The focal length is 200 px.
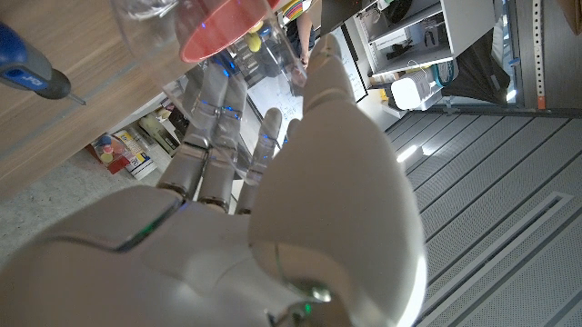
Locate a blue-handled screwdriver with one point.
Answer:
(28, 74)

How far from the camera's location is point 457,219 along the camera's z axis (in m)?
1.448

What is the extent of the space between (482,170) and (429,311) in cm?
116.3

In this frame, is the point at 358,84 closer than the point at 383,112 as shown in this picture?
Yes

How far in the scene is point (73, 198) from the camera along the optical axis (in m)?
0.664

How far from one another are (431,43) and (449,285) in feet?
6.101

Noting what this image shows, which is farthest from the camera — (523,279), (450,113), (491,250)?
(450,113)

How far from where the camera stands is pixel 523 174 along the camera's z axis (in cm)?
143.3

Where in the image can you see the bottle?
(152, 16)

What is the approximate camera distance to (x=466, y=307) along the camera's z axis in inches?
42.82

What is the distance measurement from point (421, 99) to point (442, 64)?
34.4 cm

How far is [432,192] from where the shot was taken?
1735 millimetres

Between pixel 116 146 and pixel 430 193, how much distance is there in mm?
2128

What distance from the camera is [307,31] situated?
4.211 feet

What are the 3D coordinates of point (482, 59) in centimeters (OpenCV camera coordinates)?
(176.2, -90.8, 181.7)

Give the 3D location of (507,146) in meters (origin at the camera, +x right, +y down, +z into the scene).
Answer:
(1.817, -0.164, 1.658)

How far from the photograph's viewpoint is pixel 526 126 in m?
1.698

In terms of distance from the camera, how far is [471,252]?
125.9 cm
